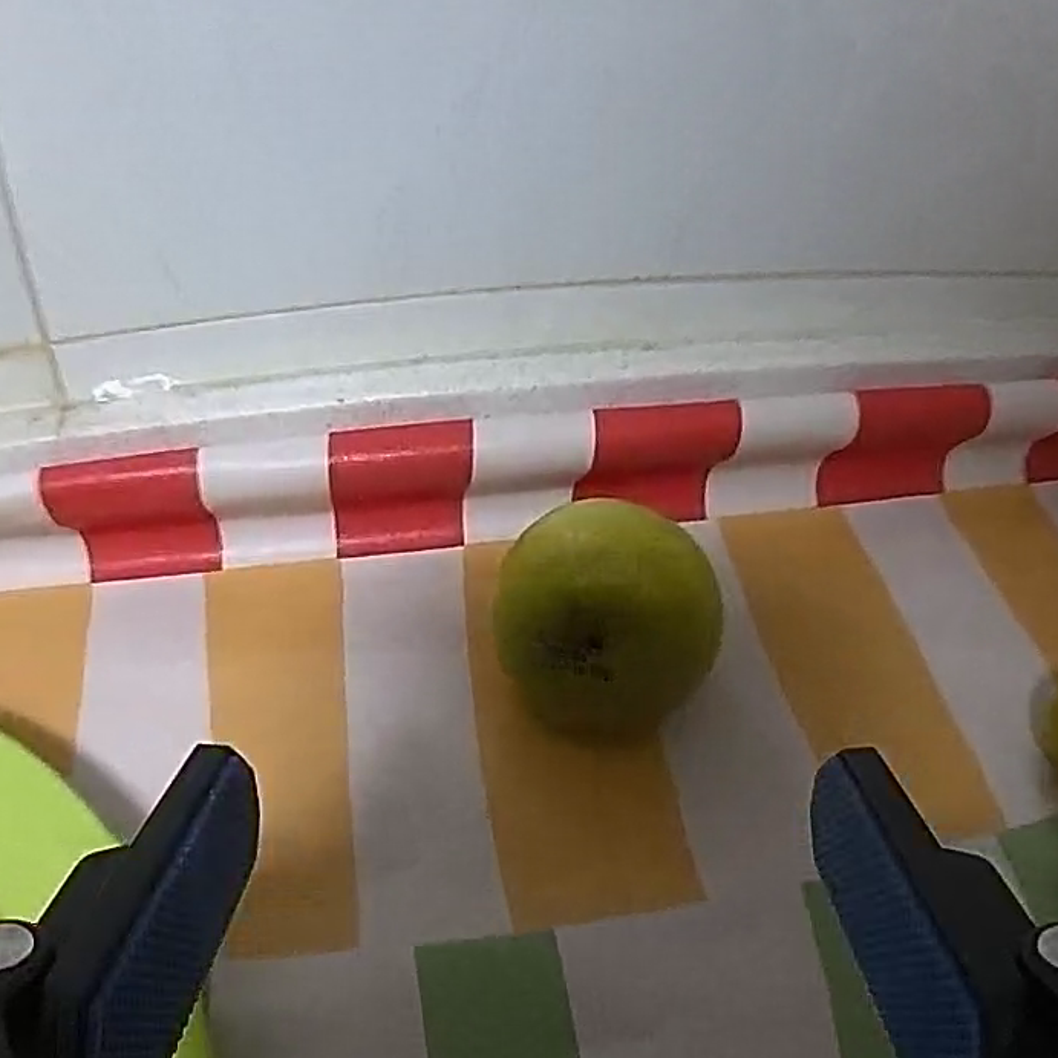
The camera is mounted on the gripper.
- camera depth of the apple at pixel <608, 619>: 18.1 centimetres.
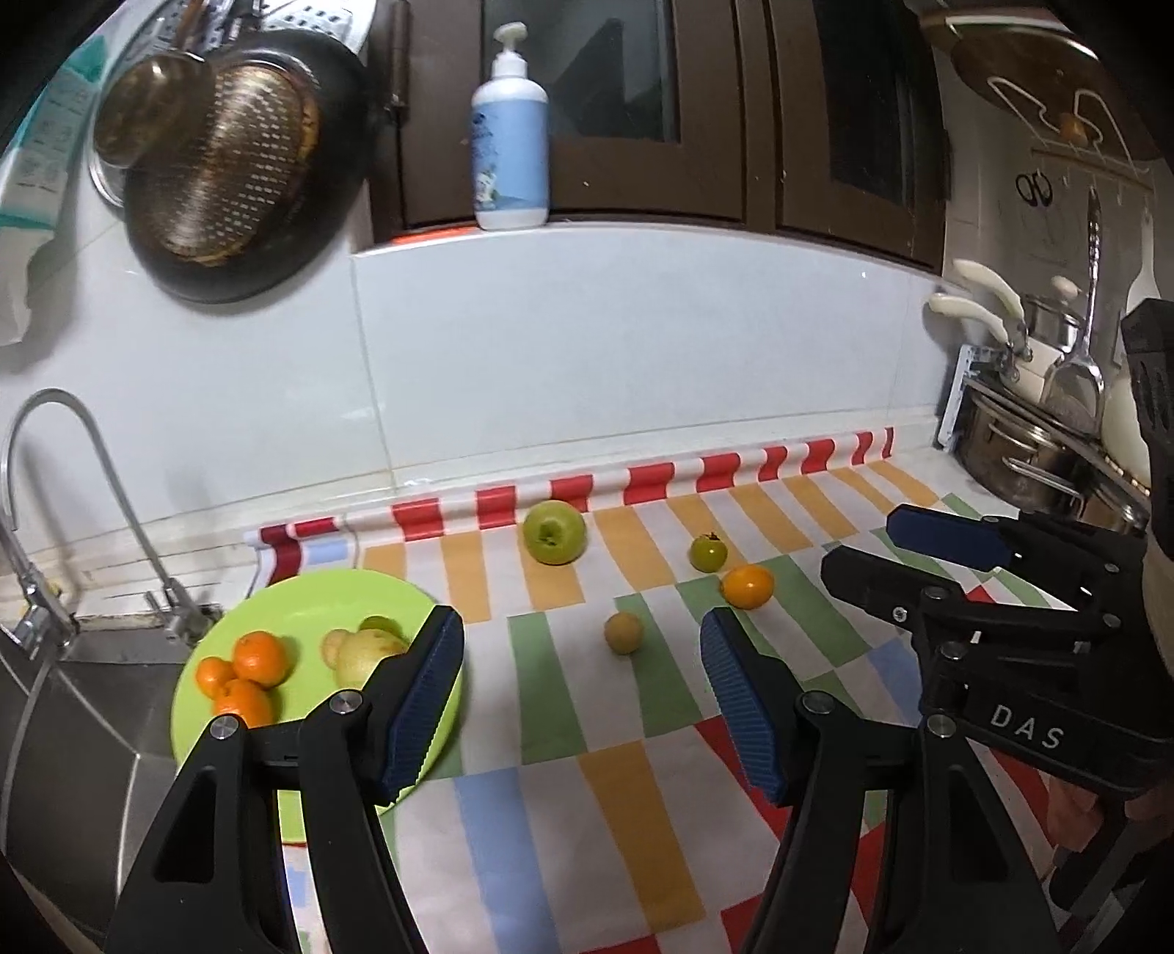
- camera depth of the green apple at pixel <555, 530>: 33.4 centimetres.
